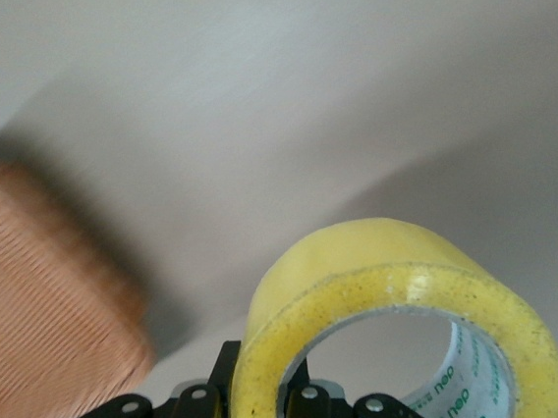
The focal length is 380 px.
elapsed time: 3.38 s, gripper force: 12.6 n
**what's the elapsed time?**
3.38 s

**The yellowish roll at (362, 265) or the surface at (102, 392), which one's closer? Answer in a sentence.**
It looks like the yellowish roll at (362, 265) is nearer.

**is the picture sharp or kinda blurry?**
it's a bit soft and blurry, especially toward the left side.

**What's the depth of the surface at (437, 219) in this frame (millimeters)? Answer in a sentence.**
I'd estimate 288 mm.

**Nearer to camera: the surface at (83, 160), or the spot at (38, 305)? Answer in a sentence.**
The surface at (83, 160) is closer.

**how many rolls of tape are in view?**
there's one roll of tape.

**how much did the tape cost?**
can't tell from the photo

